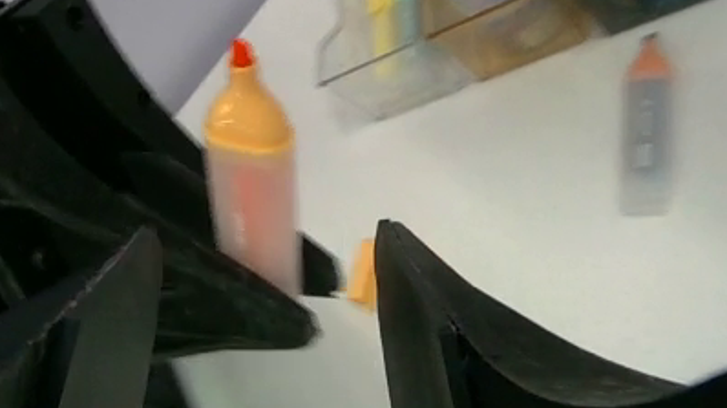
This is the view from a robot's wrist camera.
If the photo is rotated 90 degrees clockwise, which ends up farther right: the yellow-orange pen cap at pixel (245,121) or the yellow eraser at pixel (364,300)?

The yellow-orange pen cap.

Towing the yellow eraser and the yellow-orange pen cap at pixel (245,121) away from the lens together, is the yellow eraser the trailing one?

No.

Splitting the picture with one vertical line so the yellow eraser and the yellow-orange pen cap at pixel (245,121) land on different sides, which side gets the yellow eraser: left or right?

Right.

Suppose a caption reads 'the yellow eraser appears on the right side of the yellow-orange pen cap at pixel (245,121)'. Is the caption correct?

Yes.

